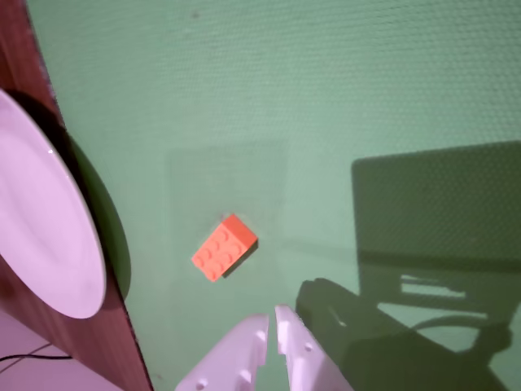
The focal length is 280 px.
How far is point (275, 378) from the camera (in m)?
0.167
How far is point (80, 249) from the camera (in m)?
0.216
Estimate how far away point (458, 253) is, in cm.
9.3
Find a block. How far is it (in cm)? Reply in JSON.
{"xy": [224, 247], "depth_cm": 13.7}
